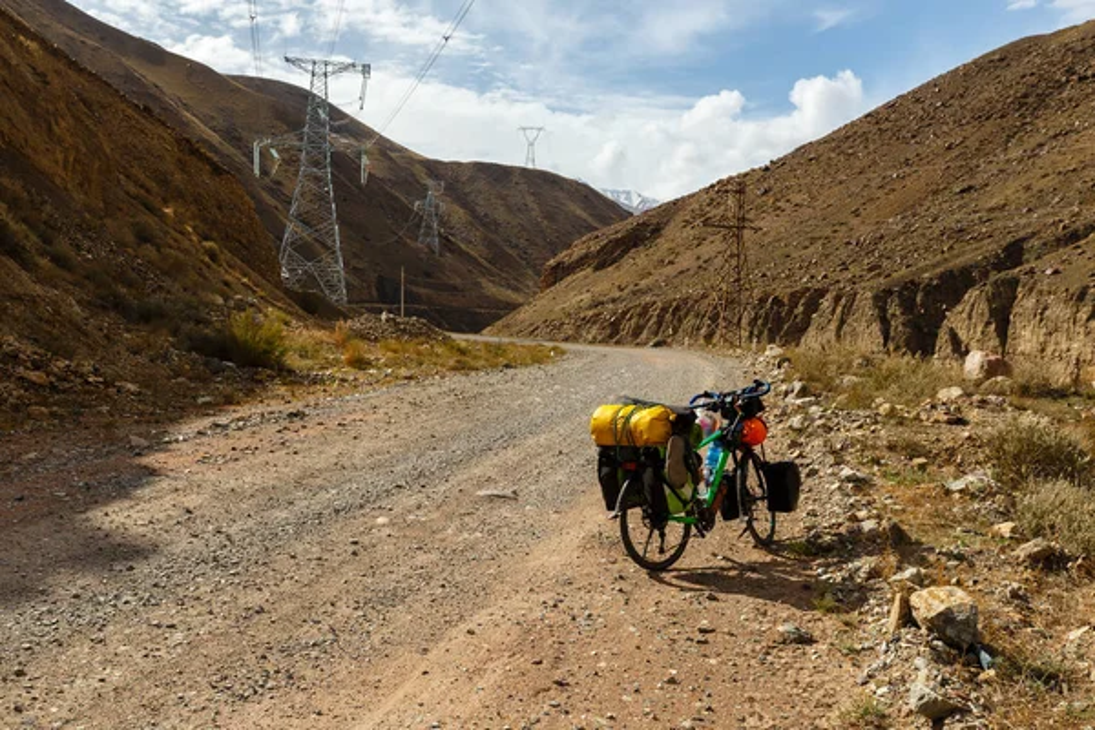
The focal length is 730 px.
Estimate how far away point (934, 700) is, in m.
3.73
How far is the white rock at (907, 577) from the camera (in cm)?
519.9
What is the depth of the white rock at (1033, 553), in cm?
562.5
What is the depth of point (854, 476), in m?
7.89
